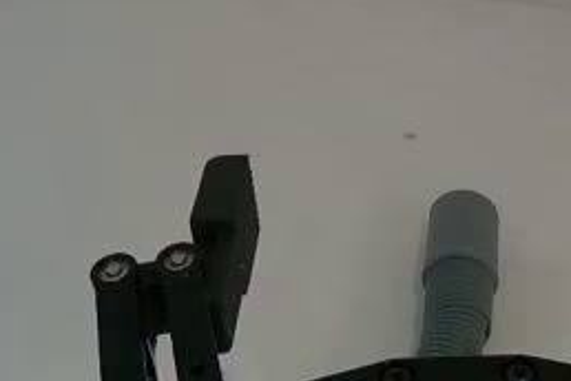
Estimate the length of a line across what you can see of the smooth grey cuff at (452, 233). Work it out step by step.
Physical span ≈ 2.6 cm
Edge pixels: (427, 232), (495, 235)
Span in pixels = sqrt((495 - 427)^2 + (235 - 232)^2) = 68 px
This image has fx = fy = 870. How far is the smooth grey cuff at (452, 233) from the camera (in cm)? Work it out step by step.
Distance from the camera = focal length * physical span / span in pixels = 870 * 2.6 / 68 = 33.3 cm
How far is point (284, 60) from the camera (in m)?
0.473
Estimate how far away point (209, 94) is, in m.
0.447
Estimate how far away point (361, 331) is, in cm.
32.2
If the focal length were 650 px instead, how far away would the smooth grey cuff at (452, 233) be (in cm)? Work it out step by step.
Distance from the camera = focal length * physical span / span in pixels = 650 * 2.6 / 68 = 24.9 cm
